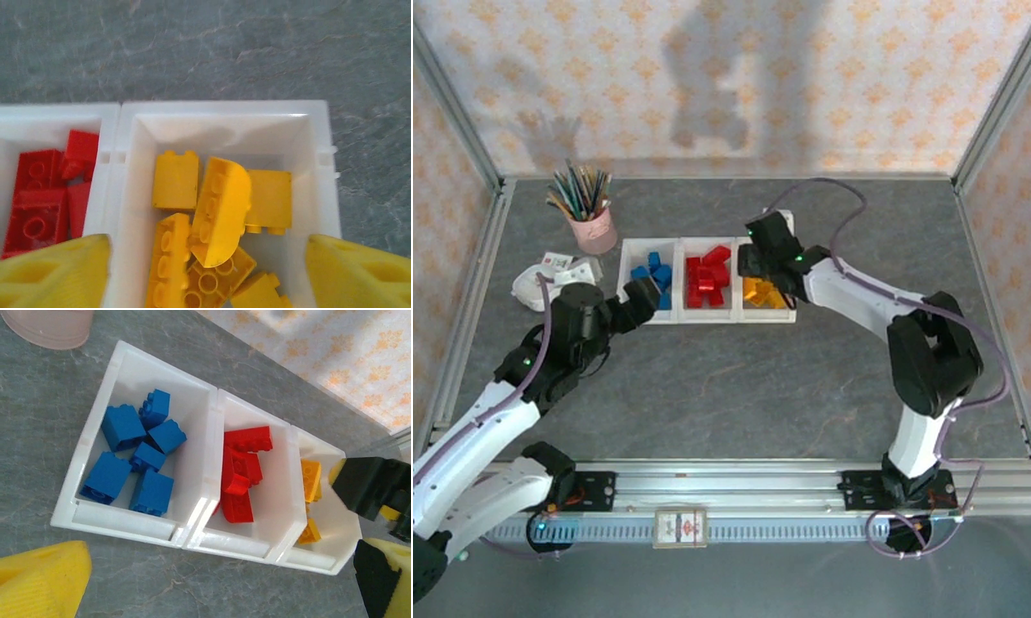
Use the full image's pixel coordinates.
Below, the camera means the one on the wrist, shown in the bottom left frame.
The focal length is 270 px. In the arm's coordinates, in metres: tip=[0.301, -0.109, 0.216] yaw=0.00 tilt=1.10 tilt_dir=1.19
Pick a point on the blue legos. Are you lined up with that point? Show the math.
Blue legos: pixel (134, 463)
Spot straight below the gripper: (91, 587)
Offset right in the picture ≈ 0.013 m
Offset up in the picture ≈ 0.117 m
Picture right, in the arm's axes = (cos(yaw), sin(yaw)) = (cos(0.00), sin(0.00)) = (1.000, 0.000)
Picture up, in the arm's axes = (-sin(yaw), cos(yaw)) = (0.000, 1.000)
Move = offset right × picture right + offset up × picture up = 0.013 × (1.000, 0.000) + 0.117 × (0.000, 1.000) = (0.013, 0.117) m
Goal = tip + move = (0.301, -0.109) + (0.013, 0.117) = (0.314, 0.008) m
Length of the move = √(0.013² + 0.117²) = 0.118 m
Lined up (within 0.02 m)? 0.118 ≥ 0.02, so no
